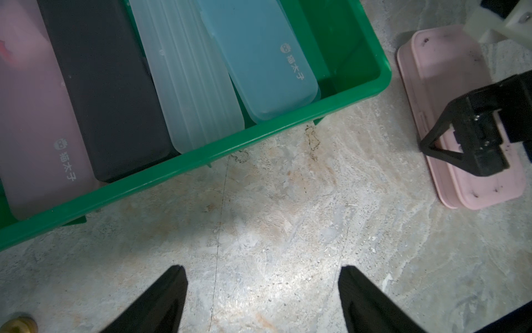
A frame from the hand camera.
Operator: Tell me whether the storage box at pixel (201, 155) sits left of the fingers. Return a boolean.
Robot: true
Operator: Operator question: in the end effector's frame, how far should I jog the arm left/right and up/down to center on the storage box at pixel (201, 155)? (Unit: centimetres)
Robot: Left 4.8 centimetres, up 3.1 centimetres.
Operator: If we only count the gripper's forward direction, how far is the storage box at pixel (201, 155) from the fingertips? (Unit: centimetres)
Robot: 7.1 centimetres.
